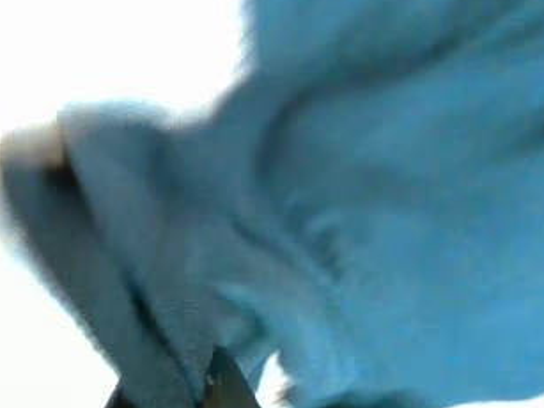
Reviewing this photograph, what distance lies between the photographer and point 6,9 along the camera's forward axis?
17.0 cm

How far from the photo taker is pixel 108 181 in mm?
197

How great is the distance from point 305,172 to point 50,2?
0.115 m

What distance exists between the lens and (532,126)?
0.278m

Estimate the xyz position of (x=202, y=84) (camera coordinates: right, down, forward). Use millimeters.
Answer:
(-25, -43, 206)

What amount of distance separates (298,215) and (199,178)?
0.046 m

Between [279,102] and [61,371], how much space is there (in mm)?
132

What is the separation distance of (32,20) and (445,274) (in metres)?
0.209

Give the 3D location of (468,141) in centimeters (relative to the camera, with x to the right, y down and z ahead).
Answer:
(8.4, -2.8, 26.5)

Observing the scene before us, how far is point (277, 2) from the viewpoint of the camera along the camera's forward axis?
8.27 inches

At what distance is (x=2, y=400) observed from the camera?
0.206m

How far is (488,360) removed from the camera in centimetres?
30.8

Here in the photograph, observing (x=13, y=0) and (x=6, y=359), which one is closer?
(x=13, y=0)

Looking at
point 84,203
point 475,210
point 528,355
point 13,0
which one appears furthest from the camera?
point 528,355

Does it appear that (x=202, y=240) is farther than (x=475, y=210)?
No

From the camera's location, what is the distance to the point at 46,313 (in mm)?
204

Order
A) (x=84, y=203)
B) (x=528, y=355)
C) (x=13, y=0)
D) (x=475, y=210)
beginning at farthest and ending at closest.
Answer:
(x=528, y=355) > (x=475, y=210) > (x=84, y=203) > (x=13, y=0)

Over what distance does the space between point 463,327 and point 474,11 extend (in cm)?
14.6

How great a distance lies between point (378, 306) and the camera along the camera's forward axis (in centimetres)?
26.9

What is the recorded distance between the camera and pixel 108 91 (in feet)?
0.629

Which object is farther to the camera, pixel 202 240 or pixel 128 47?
pixel 202 240

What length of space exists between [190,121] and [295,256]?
2.87 inches

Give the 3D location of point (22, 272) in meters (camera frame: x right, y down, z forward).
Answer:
(-0.089, 0.024, 0.196)
